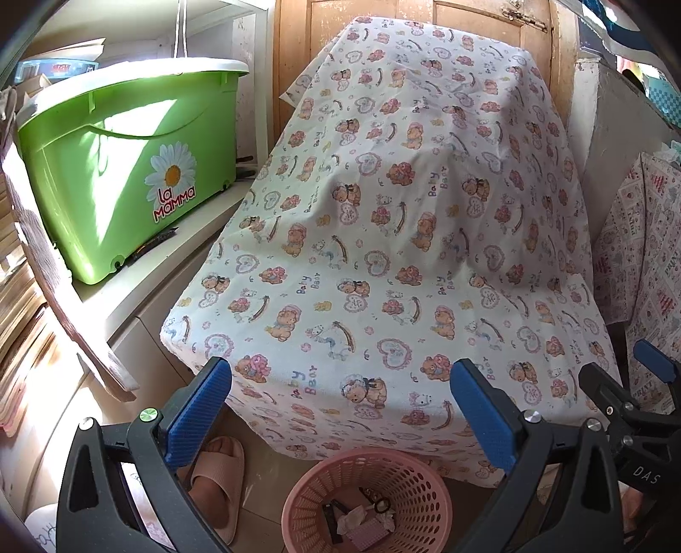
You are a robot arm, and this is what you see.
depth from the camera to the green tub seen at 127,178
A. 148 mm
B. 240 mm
B
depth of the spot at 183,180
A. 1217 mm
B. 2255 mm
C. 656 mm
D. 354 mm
D
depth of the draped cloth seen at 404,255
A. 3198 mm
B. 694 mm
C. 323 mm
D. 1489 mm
C
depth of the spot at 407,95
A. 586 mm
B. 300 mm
B
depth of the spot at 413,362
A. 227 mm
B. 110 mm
A
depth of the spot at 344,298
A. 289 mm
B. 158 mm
A
